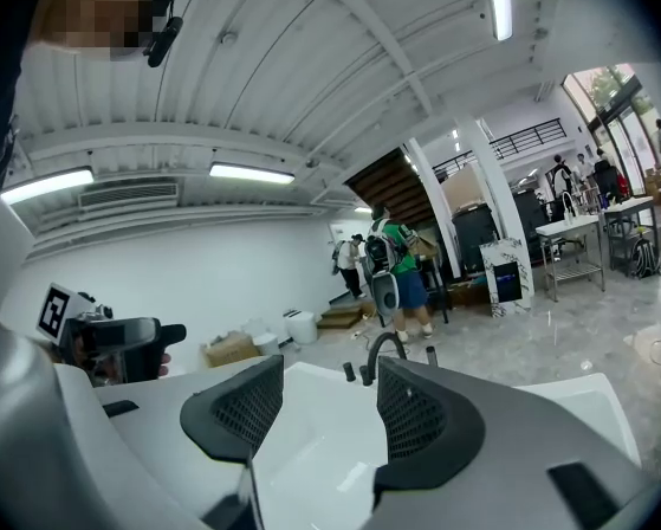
Prompt: depth of the spot at pixel 172,291
Response: ~7.0 feet

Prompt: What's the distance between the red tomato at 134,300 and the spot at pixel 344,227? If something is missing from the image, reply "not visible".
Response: not visible

Prompt: What depth would a depth sensor at the camera report for the spout at 371,356? If something is missing from the image, reply "not visible".
Response: ~1.6 feet

Prompt: Under 10 feet from the camera, the spot at pixel 480,231? (Y/N)
Response: Y

